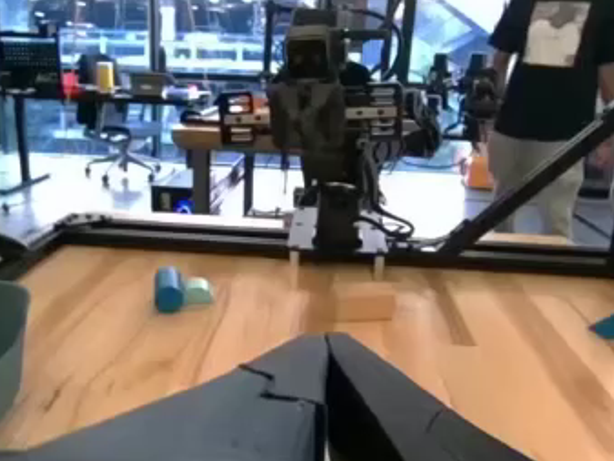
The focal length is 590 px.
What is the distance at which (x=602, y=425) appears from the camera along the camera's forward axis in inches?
17.51

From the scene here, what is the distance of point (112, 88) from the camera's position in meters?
4.223

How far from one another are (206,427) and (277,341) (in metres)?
0.481

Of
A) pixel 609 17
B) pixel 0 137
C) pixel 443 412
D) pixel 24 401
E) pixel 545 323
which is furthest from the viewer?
pixel 0 137

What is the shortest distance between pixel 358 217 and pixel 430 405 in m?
0.689

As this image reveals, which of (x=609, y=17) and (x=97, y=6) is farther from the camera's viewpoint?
(x=97, y=6)

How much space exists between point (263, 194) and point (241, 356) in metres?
2.860

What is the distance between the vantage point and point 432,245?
785 mm

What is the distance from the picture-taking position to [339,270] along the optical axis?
73.1 centimetres

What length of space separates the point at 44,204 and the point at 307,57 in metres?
3.721

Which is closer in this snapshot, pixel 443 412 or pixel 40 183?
pixel 443 412

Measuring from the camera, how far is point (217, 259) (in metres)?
0.750

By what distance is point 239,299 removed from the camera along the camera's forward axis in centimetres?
62.9

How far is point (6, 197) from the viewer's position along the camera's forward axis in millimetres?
3993

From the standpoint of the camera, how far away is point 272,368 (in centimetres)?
8.7

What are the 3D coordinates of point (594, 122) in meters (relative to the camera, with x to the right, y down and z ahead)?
(0.340, -0.127, 0.728)

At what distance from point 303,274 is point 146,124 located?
411.6cm

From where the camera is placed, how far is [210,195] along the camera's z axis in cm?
222.2

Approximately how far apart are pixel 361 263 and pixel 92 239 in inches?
14.07

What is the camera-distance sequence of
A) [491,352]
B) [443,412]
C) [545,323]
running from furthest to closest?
[545,323], [491,352], [443,412]

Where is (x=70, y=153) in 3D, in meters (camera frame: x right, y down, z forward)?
(-1.906, -0.614, 4.648)

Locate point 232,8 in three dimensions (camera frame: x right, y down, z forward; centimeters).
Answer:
(-53.3, -156.0, 419.3)

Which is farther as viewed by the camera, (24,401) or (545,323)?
(545,323)
